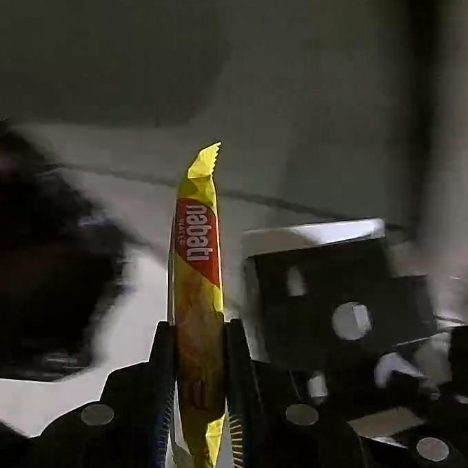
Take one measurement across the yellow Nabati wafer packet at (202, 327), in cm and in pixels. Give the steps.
Physical size ≈ 1.4 cm
Opposite edges: (175, 327), (225, 327)
Size in the image = 225 - 175 = 50 px
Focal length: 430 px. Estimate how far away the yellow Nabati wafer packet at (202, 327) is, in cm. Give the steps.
Depth = focal length × physical size / size in the image = 430 × 1.4 / 50 = 12.0 cm
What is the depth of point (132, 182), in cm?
64.1
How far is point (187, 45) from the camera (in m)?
0.286
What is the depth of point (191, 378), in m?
0.111
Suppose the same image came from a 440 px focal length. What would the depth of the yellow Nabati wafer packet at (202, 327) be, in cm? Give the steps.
Depth = focal length × physical size / size in the image = 440 × 1.4 / 50 = 12.3 cm
